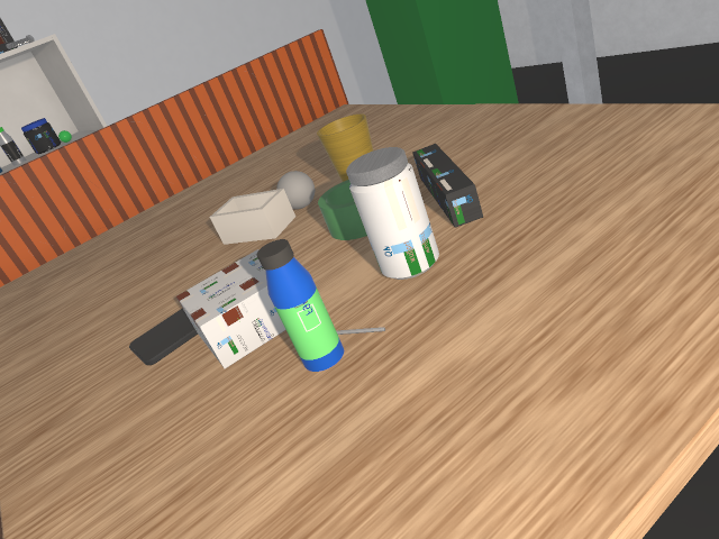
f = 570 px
<question>Please determine whether the bin located at (253,220) is closer to the camera than the jar located at (393,212).</question>
<answer>No.</answer>
<question>How far from the camera would you say the bottle located at (300,307) is?</question>
<answer>Roughly 507mm.</answer>
<question>I need to know which of pixel (436,111) and the box located at (448,185) is farther from the camera.</question>
<answer>Pixel (436,111).</answer>
<question>What's the distance from my viewpoint to pixel (439,511)?</question>
<answer>Roughly 372mm.</answer>
<question>Can you tell how far pixel (51,502) is from the camera?</question>
<answer>Roughly 512mm.</answer>
<question>By how much does the camera's distance to pixel (336,167) exceed its distance to pixel (330,302)?</question>
<answer>Roughly 244mm.</answer>
<question>Find the distance between pixel (384,280) and the camera.</question>
<answer>Roughly 645mm.</answer>
